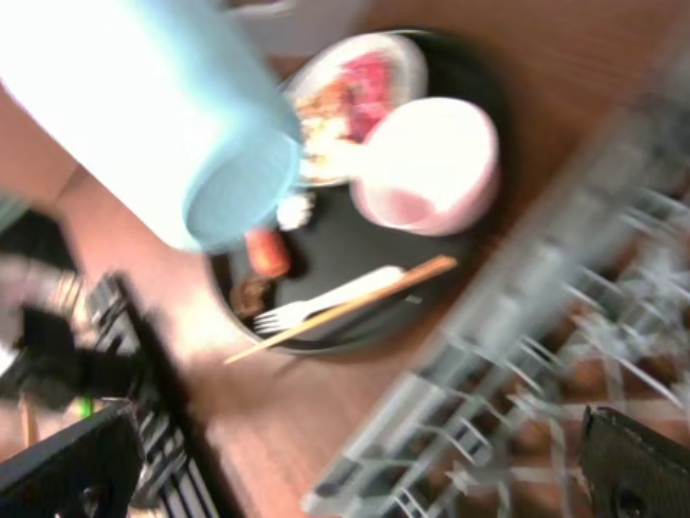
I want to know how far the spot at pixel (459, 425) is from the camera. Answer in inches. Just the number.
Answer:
12.9
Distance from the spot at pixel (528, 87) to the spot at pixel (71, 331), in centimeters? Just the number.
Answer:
50.2
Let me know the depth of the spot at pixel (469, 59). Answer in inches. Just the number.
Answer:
17.5
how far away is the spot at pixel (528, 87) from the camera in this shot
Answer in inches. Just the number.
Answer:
16.0
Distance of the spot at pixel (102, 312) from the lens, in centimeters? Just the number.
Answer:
62.7
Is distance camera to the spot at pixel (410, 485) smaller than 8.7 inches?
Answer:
no
